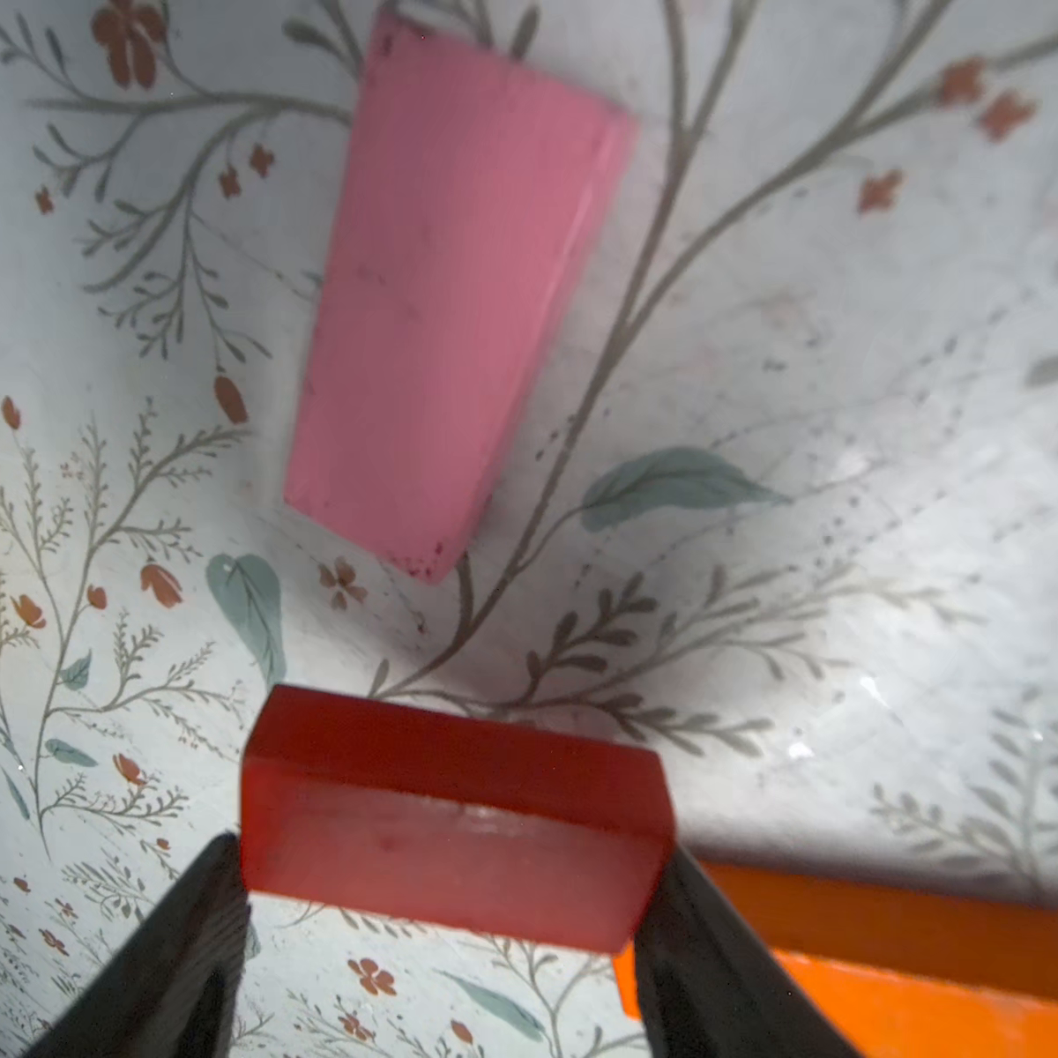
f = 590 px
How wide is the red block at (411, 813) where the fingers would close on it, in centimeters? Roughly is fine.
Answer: 3
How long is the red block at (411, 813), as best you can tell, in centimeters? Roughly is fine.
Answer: 6
